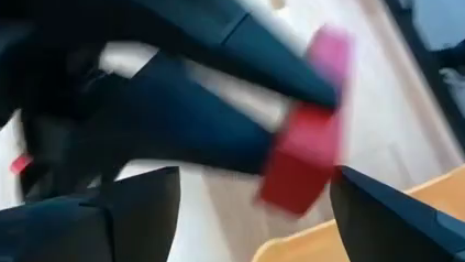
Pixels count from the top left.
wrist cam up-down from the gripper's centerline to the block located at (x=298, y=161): 1.5 centimeters up
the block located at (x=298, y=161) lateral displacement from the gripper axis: 0.9 centimeters to the right
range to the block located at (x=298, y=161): 8.9 centimeters
